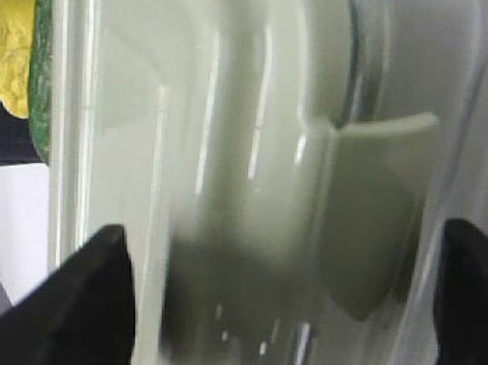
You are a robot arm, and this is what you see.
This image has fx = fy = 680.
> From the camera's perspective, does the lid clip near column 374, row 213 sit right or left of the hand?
right
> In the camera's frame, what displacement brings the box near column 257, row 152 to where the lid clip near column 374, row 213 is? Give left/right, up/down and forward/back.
right by 1.7 cm, down by 0.9 cm, forward by 0.3 cm
